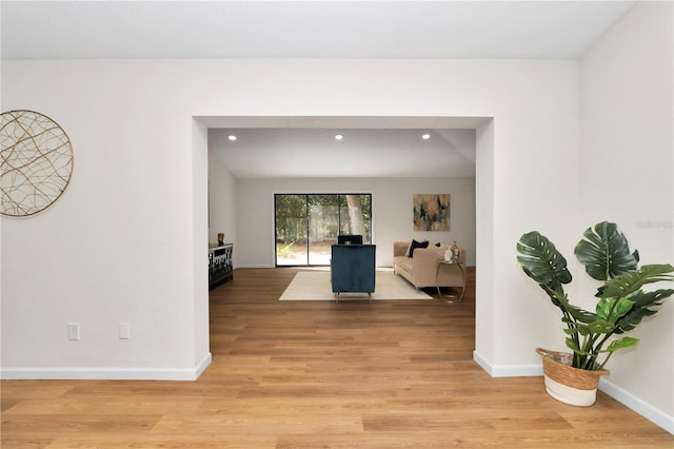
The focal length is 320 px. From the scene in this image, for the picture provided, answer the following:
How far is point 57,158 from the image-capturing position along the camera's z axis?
2.42 metres

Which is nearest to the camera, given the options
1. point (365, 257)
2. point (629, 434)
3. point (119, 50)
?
point (629, 434)

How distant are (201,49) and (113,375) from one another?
8.40ft

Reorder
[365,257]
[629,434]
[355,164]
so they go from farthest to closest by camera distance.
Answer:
[355,164] > [365,257] > [629,434]

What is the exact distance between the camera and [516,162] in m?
2.46

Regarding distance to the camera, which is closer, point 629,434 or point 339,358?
point 629,434

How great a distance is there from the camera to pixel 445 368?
102 inches

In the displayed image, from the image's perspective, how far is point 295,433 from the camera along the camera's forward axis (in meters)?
1.80

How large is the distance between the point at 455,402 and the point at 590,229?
4.65ft

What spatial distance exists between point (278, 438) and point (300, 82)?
2390 millimetres

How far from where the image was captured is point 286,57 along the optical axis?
243 cm

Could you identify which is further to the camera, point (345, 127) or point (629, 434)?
point (345, 127)

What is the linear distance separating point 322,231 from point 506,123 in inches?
275

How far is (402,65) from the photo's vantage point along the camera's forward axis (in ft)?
8.07

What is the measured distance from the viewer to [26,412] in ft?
6.62

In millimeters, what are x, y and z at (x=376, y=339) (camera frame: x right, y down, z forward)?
(408, 1190, 3268)

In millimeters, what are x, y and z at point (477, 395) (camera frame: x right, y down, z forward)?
(974, 1185, 2193)

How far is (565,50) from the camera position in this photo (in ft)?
7.72

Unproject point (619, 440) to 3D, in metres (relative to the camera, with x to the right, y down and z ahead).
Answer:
(1.55, 1.18, 1.73)

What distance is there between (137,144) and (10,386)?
2.01 meters

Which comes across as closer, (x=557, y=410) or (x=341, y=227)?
(x=557, y=410)

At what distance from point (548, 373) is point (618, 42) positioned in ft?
7.47

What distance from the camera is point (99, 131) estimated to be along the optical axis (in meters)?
2.42
